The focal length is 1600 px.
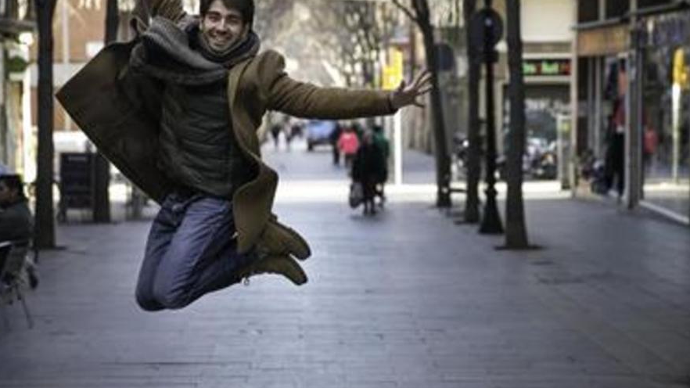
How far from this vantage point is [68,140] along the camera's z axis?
47.4m

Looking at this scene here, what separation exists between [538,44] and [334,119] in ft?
153

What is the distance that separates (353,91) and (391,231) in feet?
65.6

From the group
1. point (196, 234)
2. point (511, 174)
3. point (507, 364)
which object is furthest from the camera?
point (511, 174)

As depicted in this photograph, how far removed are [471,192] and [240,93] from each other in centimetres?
2165

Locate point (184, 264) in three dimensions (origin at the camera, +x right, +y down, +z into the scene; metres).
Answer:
(-0.67, 0.29, 6.65)

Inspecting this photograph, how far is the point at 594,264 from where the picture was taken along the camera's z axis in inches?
775

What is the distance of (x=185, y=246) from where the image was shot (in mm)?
6667

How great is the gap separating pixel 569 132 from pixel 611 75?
6.68 m

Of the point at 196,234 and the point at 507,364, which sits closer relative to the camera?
the point at 196,234

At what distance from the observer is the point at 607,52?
111 ft

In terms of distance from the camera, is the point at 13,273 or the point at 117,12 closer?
the point at 13,273

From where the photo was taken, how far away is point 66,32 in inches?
2056

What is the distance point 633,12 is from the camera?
30.4m

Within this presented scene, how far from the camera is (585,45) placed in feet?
118

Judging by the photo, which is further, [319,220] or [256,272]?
[319,220]

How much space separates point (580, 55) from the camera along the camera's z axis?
36591 millimetres

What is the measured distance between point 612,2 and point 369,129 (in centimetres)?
588

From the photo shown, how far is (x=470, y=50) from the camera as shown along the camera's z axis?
28.2 meters

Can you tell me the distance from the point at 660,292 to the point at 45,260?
817cm

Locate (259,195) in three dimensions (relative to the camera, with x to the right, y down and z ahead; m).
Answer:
(-0.36, 0.01, 6.70)

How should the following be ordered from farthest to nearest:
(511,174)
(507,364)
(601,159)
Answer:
1. (601,159)
2. (511,174)
3. (507,364)

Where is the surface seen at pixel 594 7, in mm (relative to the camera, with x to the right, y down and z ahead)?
(5627, -4201, 36047)
